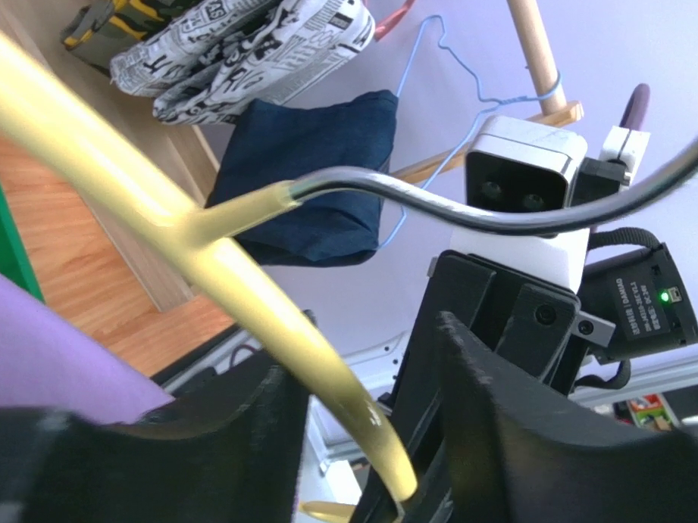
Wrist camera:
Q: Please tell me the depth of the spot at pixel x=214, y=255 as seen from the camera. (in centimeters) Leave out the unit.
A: 8.9
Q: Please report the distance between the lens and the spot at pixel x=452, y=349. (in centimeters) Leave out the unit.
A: 12.2
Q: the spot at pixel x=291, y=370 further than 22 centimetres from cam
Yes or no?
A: no
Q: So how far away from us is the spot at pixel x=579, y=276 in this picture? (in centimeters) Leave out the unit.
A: 19.1
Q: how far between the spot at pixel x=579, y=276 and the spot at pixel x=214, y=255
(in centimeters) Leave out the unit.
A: 15.5
